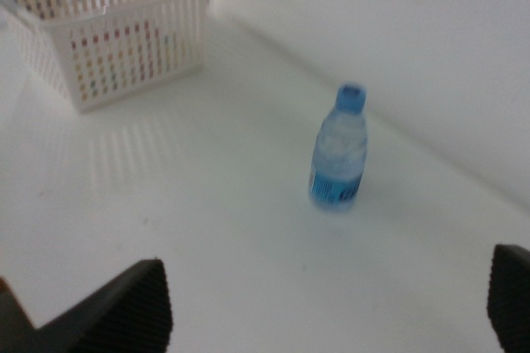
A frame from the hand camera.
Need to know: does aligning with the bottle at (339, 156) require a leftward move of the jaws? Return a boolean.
false

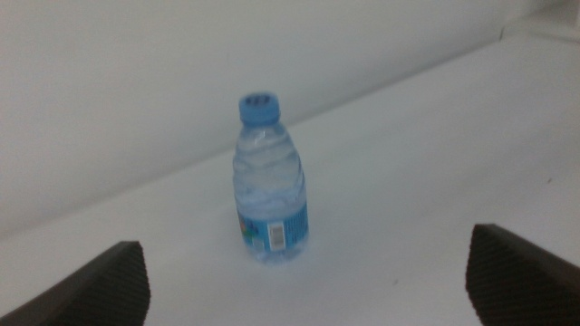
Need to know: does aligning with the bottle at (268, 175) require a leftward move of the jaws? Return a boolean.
true

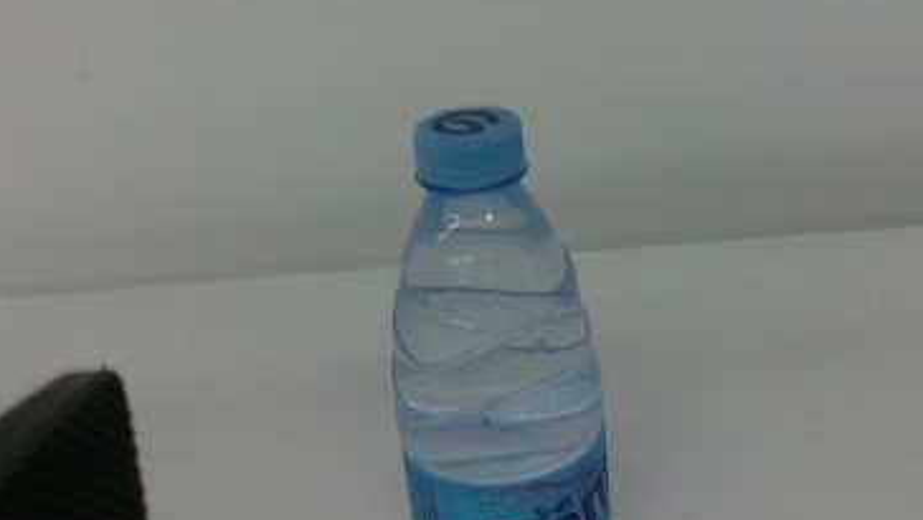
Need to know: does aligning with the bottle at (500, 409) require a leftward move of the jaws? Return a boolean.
true

